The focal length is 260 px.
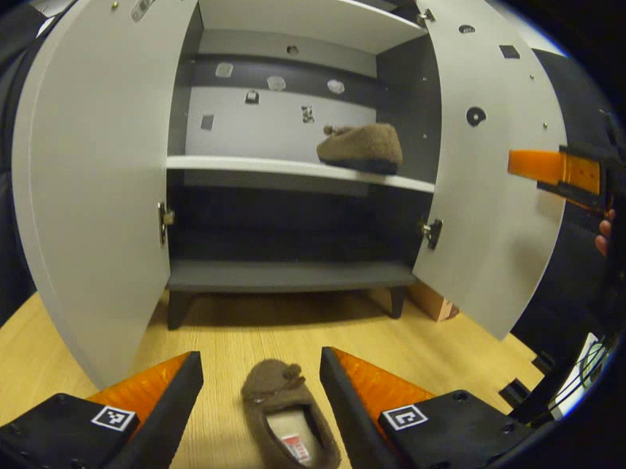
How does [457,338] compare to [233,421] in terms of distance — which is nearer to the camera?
[233,421]

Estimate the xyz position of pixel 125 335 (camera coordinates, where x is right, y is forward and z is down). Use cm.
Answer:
(-19.7, 20.0, 12.7)

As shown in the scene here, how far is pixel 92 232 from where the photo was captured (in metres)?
0.14

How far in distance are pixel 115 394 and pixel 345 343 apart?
0.46m

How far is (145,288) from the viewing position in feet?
0.88

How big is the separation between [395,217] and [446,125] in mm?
291

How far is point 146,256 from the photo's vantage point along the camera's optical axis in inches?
10.79

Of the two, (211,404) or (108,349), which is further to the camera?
(211,404)

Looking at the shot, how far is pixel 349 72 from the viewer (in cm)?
62.1

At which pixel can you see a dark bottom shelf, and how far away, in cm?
[289,274], 45.5 cm

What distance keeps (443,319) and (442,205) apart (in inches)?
12.98

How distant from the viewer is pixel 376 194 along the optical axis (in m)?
0.71

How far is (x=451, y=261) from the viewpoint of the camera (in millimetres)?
426

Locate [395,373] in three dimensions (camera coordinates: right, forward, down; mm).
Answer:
(166, 386, 282)

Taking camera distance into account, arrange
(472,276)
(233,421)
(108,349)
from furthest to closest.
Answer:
(472,276)
(233,421)
(108,349)

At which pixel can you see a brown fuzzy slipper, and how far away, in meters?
(289,431), 0.240 meters

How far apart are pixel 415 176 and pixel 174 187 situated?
524 mm

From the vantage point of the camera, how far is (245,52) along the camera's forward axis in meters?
0.51

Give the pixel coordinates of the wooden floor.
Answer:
(15,363)

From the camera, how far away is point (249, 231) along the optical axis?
2.119 feet
